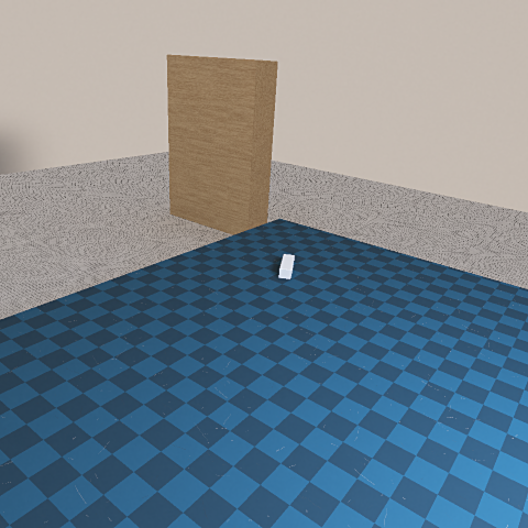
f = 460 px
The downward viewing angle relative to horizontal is 23°.
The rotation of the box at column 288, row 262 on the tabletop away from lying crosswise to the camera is 82°.
